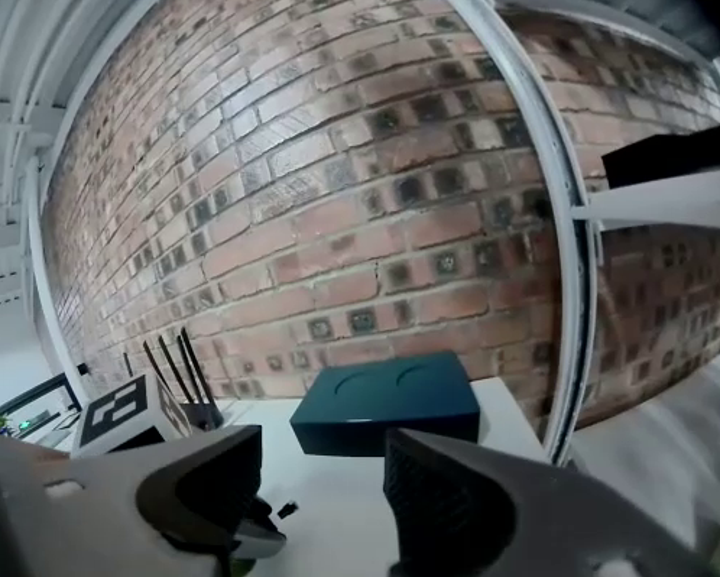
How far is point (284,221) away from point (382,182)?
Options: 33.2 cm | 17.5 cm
17.5 cm

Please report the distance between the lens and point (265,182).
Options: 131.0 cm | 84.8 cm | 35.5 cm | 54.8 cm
35.5 cm

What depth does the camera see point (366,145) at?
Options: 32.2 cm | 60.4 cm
32.2 cm

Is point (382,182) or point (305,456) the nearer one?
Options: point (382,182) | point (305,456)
point (305,456)

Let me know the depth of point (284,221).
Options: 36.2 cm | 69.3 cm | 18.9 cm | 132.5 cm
36.2 cm

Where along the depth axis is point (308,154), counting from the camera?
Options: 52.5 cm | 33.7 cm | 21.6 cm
33.7 cm

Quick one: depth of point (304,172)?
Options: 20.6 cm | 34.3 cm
34.3 cm

